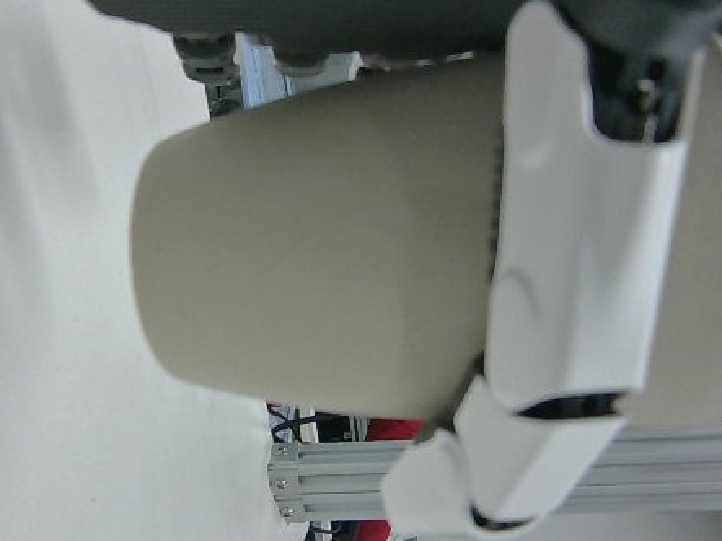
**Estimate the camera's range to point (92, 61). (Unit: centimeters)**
33.6 centimeters

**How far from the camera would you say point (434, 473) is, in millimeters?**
117 millimeters

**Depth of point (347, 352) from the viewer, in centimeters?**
11.5 centimeters

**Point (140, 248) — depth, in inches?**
4.9 inches

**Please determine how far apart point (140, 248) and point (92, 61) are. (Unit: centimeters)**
24.5 centimeters

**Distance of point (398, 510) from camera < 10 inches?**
yes

